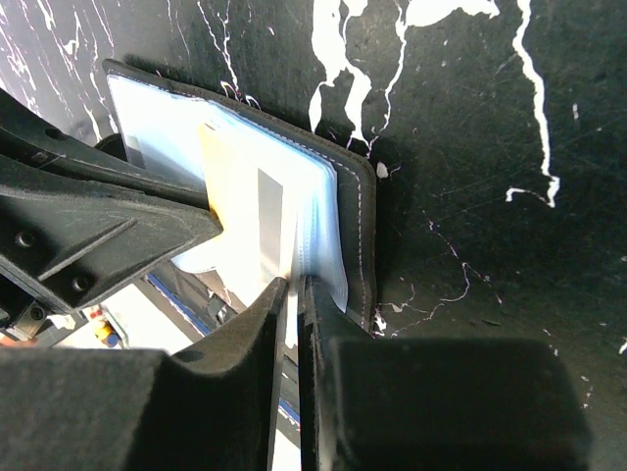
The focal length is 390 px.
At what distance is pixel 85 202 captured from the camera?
152 mm

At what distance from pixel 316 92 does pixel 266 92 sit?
2.2cm

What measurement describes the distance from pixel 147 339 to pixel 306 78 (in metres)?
0.537

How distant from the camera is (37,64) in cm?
26.9

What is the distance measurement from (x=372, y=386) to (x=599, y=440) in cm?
1.7

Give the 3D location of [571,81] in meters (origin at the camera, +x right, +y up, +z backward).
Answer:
(0.046, 0.028, -0.068)

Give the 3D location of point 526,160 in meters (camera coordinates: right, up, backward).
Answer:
(0.045, 0.017, -0.080)

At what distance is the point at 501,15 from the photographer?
0.070 metres

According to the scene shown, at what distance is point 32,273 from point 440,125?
169 mm

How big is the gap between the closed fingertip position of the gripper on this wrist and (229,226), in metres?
0.039

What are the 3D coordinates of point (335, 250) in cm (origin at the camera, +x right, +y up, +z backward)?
(0.7, -0.4, -12.7)

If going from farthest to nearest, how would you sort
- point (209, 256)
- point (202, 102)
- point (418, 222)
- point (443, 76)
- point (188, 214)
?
1. point (209, 256)
2. point (188, 214)
3. point (202, 102)
4. point (418, 222)
5. point (443, 76)

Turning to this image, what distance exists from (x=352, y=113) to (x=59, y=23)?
200 mm

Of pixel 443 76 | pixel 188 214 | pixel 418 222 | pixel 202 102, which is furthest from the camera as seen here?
pixel 188 214

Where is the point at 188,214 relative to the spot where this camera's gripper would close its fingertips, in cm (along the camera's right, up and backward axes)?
(-4.5, 2.7, -1.4)

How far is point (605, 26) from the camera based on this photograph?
0.203ft

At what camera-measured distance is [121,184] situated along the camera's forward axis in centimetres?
16.5

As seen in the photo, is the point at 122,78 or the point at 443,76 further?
the point at 122,78

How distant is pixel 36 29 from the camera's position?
23.6cm

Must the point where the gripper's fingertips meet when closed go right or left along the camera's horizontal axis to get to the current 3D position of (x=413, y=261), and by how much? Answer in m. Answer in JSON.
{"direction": "right", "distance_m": 0.038}

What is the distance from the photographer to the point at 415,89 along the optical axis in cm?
8.9

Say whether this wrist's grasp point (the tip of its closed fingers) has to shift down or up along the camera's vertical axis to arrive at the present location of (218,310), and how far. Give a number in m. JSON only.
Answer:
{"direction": "down", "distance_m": 0.034}

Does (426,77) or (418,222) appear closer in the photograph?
(426,77)

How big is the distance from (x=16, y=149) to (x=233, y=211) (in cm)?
9.3

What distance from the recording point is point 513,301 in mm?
100

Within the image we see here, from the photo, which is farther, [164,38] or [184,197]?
[184,197]

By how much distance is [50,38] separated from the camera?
0.750 feet
